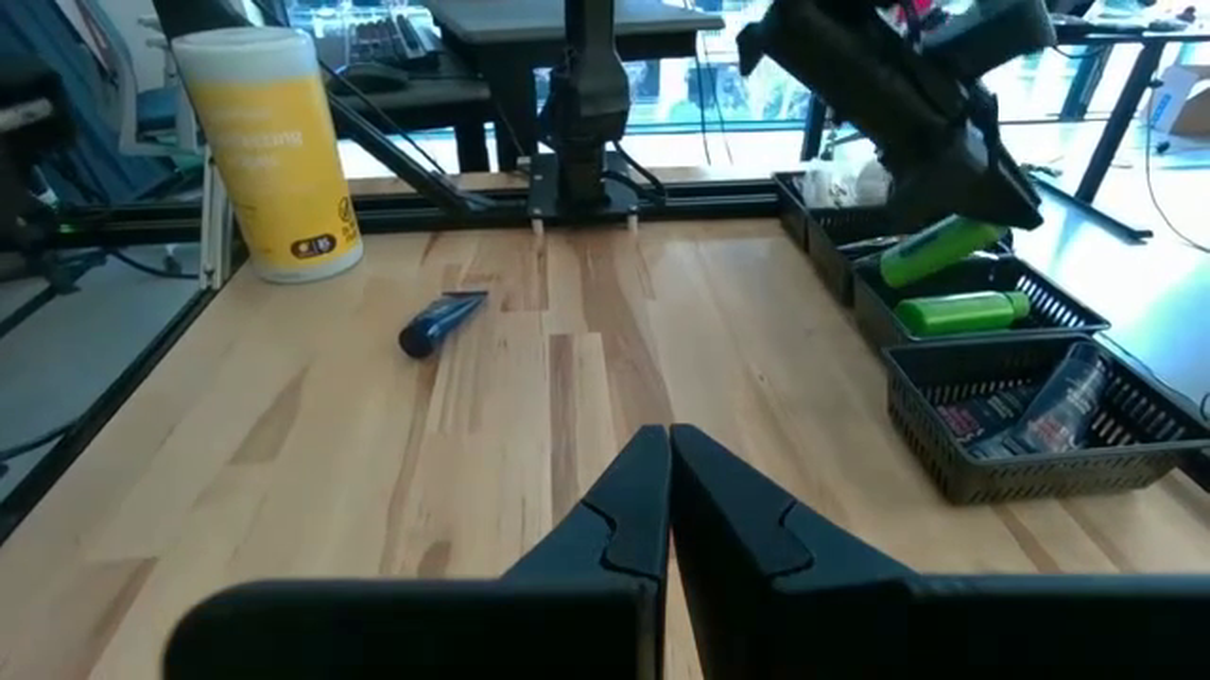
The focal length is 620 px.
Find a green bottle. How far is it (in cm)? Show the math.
Pixel: (968, 312)
Edges: (901, 319), (1029, 307)
Span in the image = √((1029 - 901)² + (319 - 307)²) = 129 px
Real span ≈ 10.2 cm
Depth = focal length × real span / span in the image = 620 × 10.2 / 129 = 49.0 cm
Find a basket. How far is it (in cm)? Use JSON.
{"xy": [959, 359], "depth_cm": 42.7}
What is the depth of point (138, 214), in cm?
68.5
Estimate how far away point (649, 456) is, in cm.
9.0
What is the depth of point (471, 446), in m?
0.417
